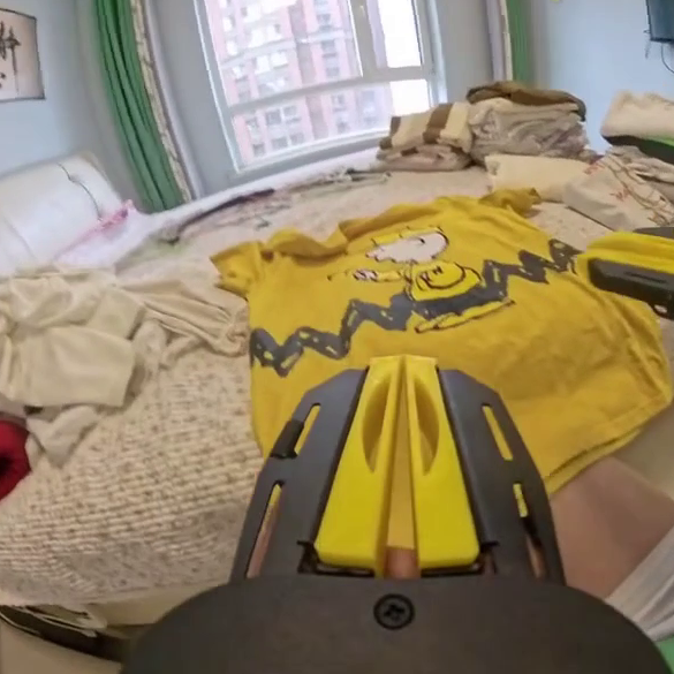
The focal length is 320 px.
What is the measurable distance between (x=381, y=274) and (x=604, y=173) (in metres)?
0.630

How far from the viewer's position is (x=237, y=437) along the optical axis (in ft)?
1.253

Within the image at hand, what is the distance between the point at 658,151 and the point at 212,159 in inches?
128.11

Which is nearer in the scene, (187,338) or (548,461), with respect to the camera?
(548,461)

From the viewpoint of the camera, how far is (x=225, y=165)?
281.7 cm

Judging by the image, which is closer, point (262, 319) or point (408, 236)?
point (262, 319)

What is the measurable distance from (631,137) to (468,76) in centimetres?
301.2

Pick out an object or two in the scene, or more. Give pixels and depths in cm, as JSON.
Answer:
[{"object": "yellow shirt", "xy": [447, 334], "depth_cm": 40.1}, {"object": "bed", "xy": [144, 468], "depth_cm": 37.8}]

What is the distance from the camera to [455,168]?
1171mm

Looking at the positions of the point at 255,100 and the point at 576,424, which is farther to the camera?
the point at 255,100

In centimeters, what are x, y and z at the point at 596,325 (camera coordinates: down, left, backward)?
(-2.1, -35.8, -35.6)

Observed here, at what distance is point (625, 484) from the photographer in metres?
0.214

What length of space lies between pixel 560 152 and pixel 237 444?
135.1 centimetres

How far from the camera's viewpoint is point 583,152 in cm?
90.9

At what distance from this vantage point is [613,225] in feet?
1.716

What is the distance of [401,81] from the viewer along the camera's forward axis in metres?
2.750

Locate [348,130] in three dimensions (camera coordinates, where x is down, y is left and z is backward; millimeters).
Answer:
(-2112, -30, -2991)

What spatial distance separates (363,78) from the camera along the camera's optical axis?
2.697 m
